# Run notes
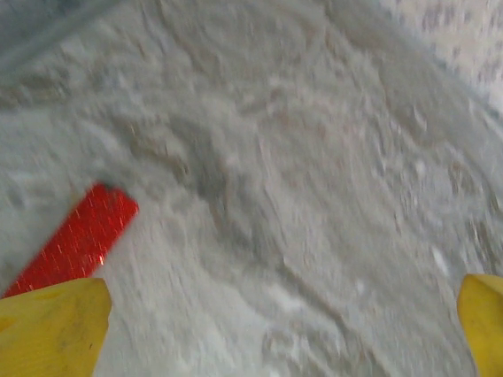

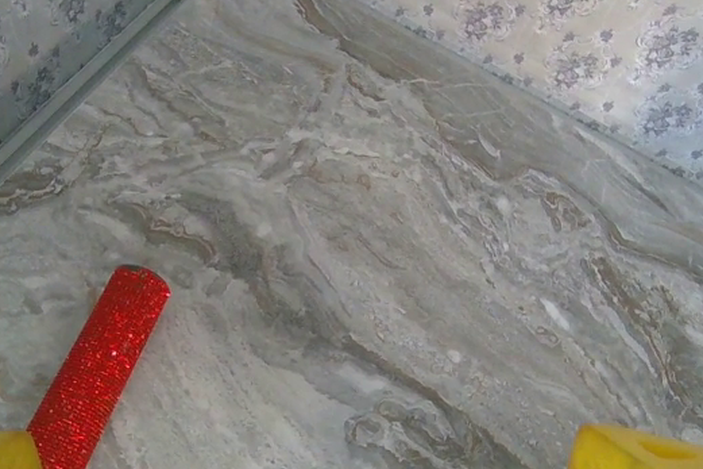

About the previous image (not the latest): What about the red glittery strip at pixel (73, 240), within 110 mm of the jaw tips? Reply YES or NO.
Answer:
NO
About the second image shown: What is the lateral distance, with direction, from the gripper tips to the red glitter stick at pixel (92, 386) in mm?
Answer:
left: 117 mm
